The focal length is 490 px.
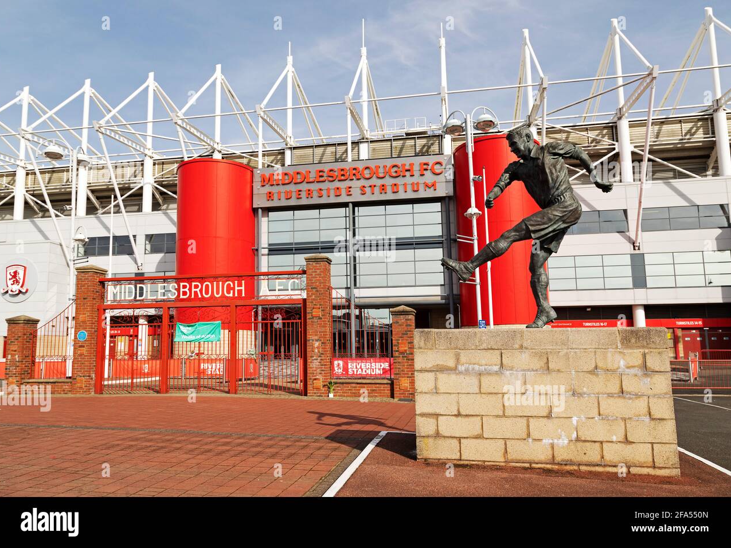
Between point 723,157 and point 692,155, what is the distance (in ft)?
11.7

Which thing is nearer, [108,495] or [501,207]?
[108,495]

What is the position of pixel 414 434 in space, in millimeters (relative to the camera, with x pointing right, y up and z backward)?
(788, -2592, -7849)

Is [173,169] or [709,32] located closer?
[709,32]

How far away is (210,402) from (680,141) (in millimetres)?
32860

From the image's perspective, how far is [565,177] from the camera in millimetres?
6306

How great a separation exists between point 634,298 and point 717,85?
14.5 metres

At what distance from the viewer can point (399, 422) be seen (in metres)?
9.20

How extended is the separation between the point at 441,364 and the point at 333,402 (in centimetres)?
738

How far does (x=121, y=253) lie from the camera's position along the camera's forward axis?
108ft

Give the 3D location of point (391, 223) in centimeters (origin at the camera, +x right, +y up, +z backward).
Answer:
(162, 309, -2989)

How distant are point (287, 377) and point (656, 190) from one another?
2486 cm

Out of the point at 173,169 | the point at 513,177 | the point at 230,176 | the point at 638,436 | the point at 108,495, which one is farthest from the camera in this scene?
the point at 173,169

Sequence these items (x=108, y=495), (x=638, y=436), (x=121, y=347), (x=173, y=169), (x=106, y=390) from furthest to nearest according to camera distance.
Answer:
1. (x=173, y=169)
2. (x=121, y=347)
3. (x=106, y=390)
4. (x=638, y=436)
5. (x=108, y=495)

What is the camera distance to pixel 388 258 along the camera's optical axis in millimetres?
29690

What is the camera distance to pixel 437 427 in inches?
231

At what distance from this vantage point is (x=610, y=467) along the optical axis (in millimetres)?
5416

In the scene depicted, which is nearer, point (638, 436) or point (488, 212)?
point (638, 436)

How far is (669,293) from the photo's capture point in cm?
2813

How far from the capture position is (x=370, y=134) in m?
33.5

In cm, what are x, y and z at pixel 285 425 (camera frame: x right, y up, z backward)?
(-146, -276, -883)

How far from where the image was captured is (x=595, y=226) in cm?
2917

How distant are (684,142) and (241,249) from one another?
29.0m
